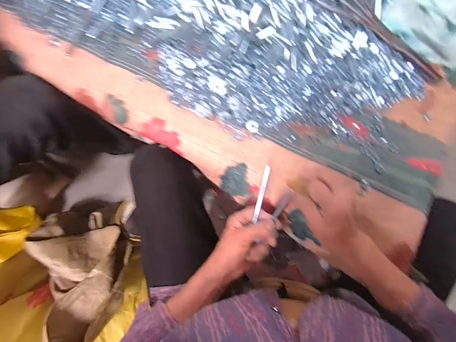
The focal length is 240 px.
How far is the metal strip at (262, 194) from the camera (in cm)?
39.1
